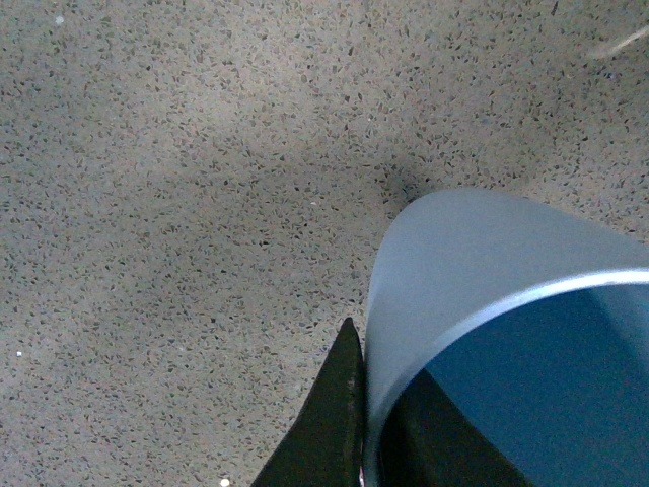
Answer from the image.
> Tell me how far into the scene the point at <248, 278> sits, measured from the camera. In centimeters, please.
20.1 centimeters
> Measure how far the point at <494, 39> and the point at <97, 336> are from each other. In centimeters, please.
24.2 centimeters
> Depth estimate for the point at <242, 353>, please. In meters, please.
0.204 meters
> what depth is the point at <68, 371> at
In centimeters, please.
21.4 centimeters
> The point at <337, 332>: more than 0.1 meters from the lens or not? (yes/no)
Yes
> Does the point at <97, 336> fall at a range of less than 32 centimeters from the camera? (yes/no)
Yes
